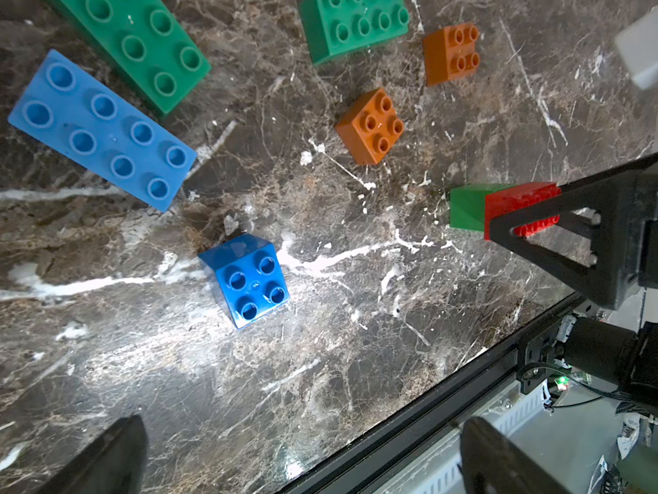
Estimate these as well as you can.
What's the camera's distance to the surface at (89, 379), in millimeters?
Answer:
About 154 mm from the camera.
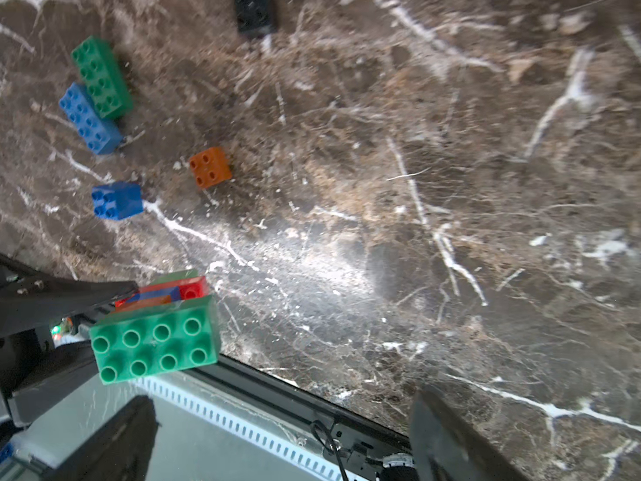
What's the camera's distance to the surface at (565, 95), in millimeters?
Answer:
About 239 mm from the camera.
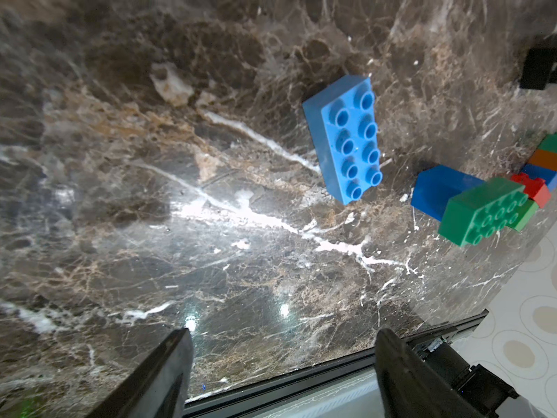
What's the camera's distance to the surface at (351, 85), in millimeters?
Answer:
About 120 mm from the camera.
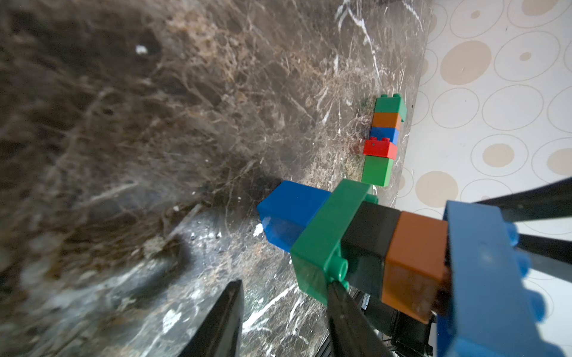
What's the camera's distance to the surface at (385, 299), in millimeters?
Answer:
About 95 mm from the camera.
